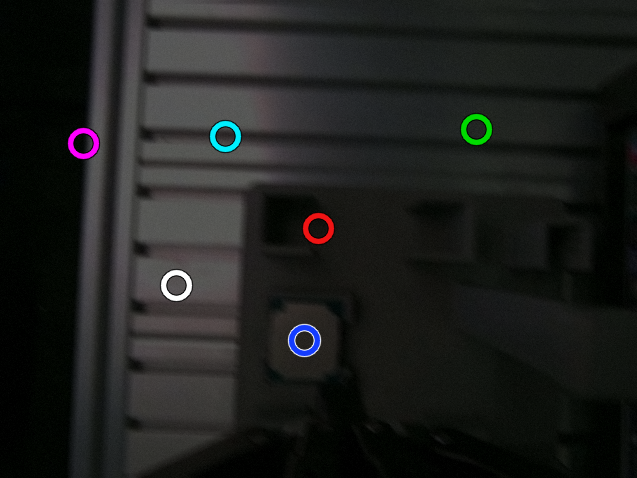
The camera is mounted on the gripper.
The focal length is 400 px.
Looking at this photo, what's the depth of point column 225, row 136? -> 0.275 m
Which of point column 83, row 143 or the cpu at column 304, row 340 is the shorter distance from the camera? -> the cpu at column 304, row 340
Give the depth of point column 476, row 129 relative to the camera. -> 0.275 m
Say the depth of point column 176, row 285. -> 0.271 m
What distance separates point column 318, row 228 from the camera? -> 0.265 m
